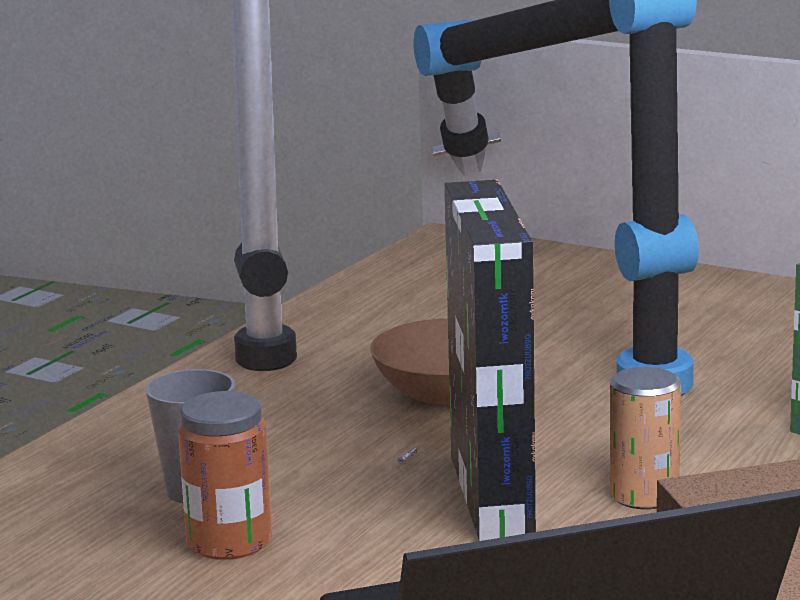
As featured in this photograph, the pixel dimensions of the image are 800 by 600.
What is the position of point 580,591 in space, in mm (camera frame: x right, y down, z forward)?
(135, 218, 1513)

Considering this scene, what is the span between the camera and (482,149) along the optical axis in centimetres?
260.0

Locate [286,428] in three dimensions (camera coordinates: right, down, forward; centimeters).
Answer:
(-11.9, 13.4, 212.1)

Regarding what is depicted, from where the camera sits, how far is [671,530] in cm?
149.2

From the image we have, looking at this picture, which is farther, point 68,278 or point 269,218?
point 68,278

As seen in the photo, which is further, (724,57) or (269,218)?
(724,57)

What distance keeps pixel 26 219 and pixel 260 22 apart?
3145mm

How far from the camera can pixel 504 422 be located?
1.819 m

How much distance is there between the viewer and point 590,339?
7.661 feet

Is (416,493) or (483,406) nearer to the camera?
(483,406)

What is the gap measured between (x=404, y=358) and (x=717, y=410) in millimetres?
349

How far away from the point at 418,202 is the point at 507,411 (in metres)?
2.947

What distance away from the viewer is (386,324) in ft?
7.882

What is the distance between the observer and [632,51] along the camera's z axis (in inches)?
81.63

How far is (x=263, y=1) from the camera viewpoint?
2151 mm

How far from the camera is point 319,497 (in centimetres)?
196.1

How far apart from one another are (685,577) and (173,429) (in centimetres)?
58.4
